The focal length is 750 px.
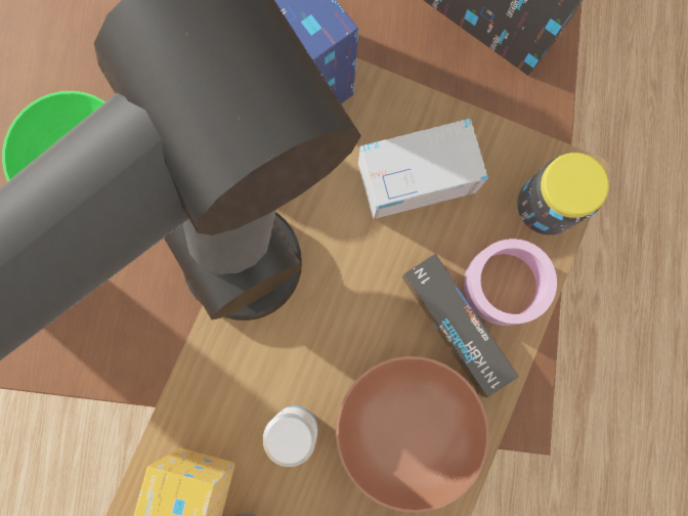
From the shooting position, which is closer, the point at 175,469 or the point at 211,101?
the point at 211,101

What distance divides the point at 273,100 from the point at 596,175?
21.02 inches

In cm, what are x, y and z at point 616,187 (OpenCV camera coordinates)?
(61.7, -15.9, 172.0)

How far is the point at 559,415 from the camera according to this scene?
64.84 inches

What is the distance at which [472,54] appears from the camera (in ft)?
3.103

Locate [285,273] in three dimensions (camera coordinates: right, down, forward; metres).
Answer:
(-0.059, 0.016, 0.747)

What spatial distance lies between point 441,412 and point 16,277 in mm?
579

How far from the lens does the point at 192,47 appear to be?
14.70 inches

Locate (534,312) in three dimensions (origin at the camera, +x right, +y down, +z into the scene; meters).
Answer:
(0.215, 0.062, 0.853)

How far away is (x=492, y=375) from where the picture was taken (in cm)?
85.3

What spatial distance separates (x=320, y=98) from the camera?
389 millimetres

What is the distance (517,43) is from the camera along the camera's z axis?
893 mm

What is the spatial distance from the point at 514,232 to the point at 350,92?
263 millimetres

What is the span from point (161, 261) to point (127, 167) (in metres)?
0.524

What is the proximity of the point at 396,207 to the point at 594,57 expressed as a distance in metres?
1.104

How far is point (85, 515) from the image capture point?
1601mm

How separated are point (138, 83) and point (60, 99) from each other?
572mm

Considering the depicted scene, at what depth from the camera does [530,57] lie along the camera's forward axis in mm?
901

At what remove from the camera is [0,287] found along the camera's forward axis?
413mm
